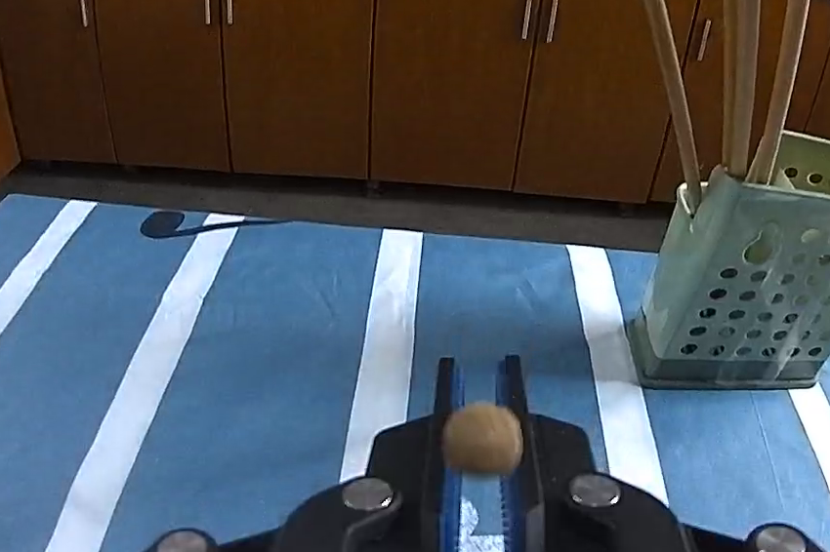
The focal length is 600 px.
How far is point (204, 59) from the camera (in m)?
1.353
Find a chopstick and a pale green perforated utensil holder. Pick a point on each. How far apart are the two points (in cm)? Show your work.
Chopstick: pixel (481, 441), depth ≈ 9.0 cm
Pale green perforated utensil holder: pixel (774, 277), depth ≈ 28.4 cm
Gap in the image plane ≈ 15.2 cm
Depth gap = 28.4 - 9.0 = 19.4 cm
Straight-line distance = √(gap in the image plane² + depth gap²) = √(15.2² + 19.4²) = 24.6 cm
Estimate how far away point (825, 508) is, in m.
0.265
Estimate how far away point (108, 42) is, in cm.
130.0
